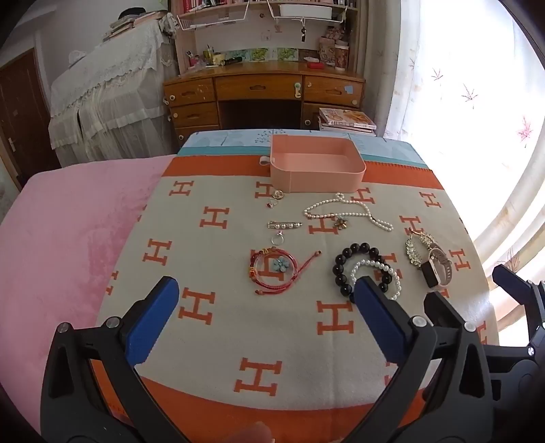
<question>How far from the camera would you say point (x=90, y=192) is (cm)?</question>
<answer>Approximately 62.9 cm.</answer>
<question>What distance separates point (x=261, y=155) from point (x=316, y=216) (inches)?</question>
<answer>Approximately 8.3 in.</answer>
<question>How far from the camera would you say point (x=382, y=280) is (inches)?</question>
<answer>Approximately 9.8 in.</answer>
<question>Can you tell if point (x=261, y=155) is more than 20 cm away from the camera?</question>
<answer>Yep.</answer>
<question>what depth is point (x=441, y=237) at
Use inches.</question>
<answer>Approximately 11.3 in.</answer>
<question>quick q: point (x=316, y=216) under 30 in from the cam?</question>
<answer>Yep.</answer>
